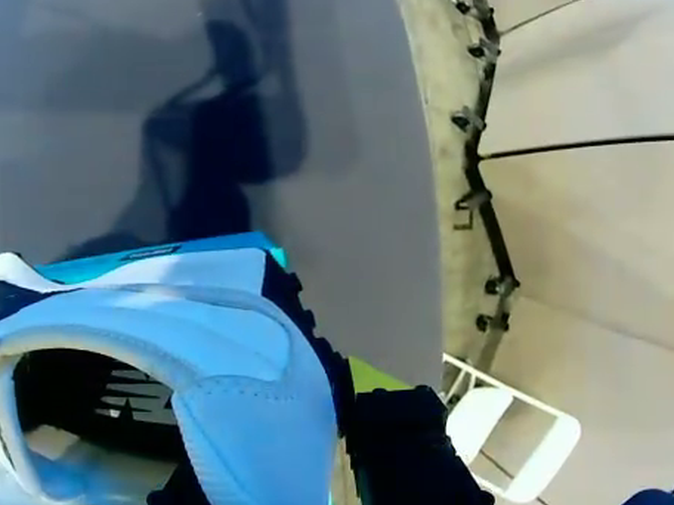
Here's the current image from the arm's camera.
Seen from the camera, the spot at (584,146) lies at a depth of 71.9 centimeters.
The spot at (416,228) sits 40.5 centimeters from the camera.
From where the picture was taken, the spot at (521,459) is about 99.8 centimeters away.
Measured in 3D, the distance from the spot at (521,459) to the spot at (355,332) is 131.7 centimeters.
